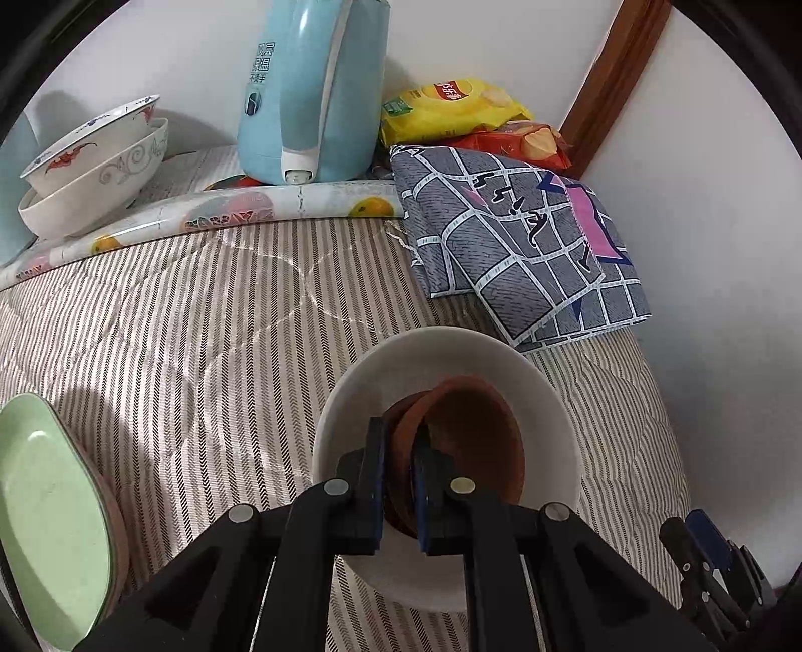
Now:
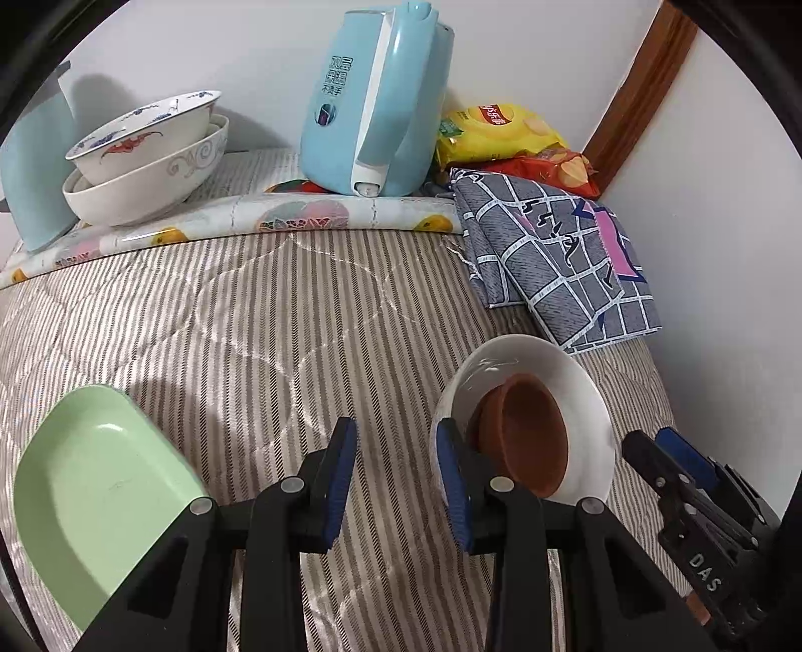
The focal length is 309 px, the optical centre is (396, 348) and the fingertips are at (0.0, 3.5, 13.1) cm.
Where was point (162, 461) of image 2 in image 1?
[76, 469]
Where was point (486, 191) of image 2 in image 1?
[425, 164]
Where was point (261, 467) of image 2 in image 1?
[164, 479]
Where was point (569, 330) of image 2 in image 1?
[524, 319]
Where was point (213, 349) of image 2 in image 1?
[130, 356]
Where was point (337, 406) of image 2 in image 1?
[238, 415]
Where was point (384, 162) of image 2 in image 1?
[311, 145]
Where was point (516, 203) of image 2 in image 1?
[464, 177]
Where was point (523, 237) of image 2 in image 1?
[465, 212]
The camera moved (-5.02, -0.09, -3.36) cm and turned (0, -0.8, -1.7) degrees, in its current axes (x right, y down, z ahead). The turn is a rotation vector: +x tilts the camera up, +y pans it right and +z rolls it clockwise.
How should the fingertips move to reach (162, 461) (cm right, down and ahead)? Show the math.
Match in image 1: (76, 469)
Lens distortion: too large to triangulate
Estimated depth: about 12.0 cm
Right of the camera: about -12.4 cm
Down from the camera: about 6.0 cm
Offset = (right, down, depth) - fingertips = (-12.4, 6.0, 12.0) - (0.0, 3.5, 13.1) = (-12.4, 2.5, -1.1) cm
Between the fingers? no
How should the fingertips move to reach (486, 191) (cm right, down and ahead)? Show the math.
Match in image 1: (425, 164)
Lens distortion: too large to triangulate
Estimated depth: about 23.7 cm
Right of the camera: about 7.9 cm
Down from the camera: about -13.8 cm
Offset = (right, down, depth) - fingertips = (7.9, -13.8, 23.7) - (0.0, 3.5, 13.1) = (7.9, -17.3, 10.6) cm
Between the fingers? no
